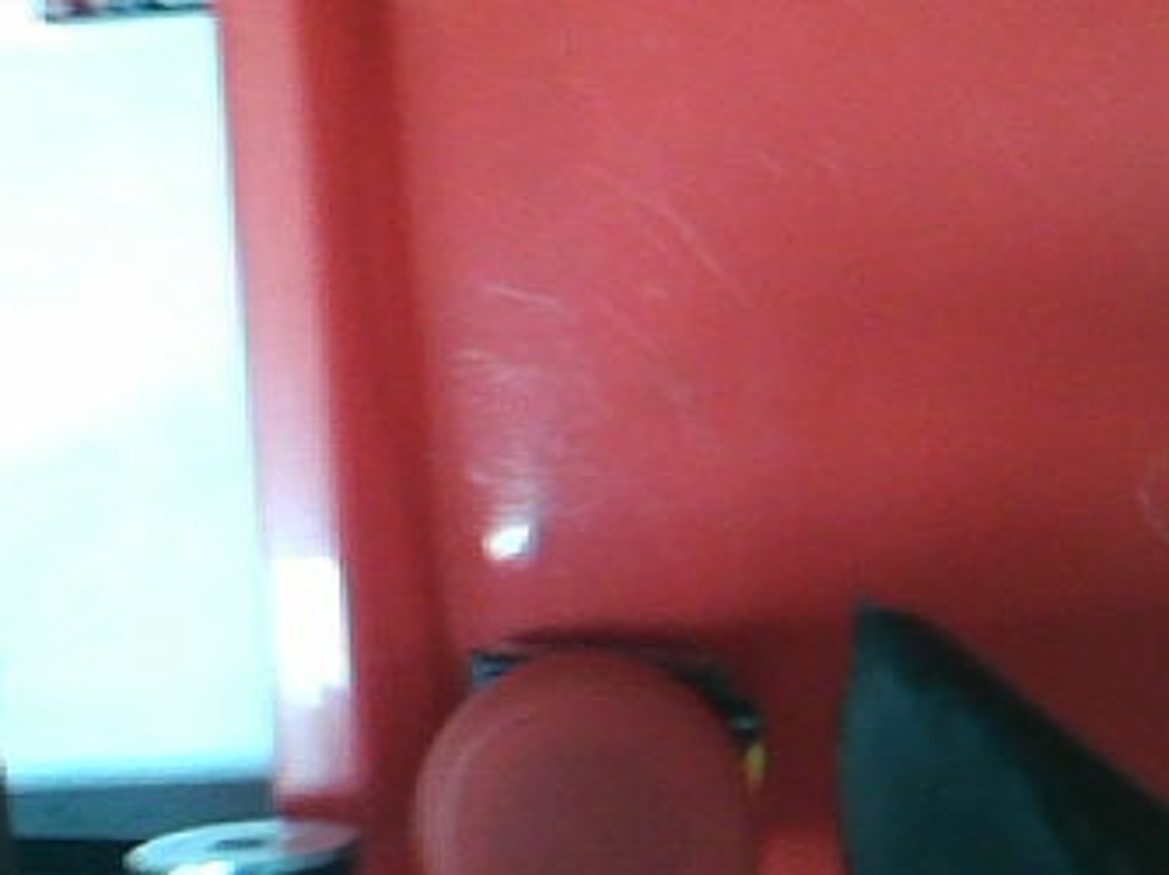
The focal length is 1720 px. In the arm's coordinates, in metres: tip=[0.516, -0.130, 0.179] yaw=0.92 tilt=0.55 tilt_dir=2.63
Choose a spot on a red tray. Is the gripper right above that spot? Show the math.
Red tray: pixel (925, 152)
Where the gripper would land: (508, 710)
Gap right in the image: about 0.063 m
Gap up in the image: about 0.078 m
Image right, in the arm's axes = (cos(yaw), sin(yaw)) = (cos(0.92), sin(0.92)) = (0.606, 0.796)
Image up, in the arm's axes = (-sin(yaw), cos(yaw)) = (-0.796, 0.606)
Move = gap right * image right + gap up * image up = 0.063 * (0.606, 0.796) + 0.078 * (-0.796, 0.606) = (-0.024, 0.097) m
Goal = tip + move = (0.516, -0.130) + (-0.024, 0.097) = (0.492, -0.033) m
Length of the move = sqrt((-0.024)^2 + 0.097^2) = 0.100 m
Lined up (within 0.02 m)? 0.100 >= 0.02, so no
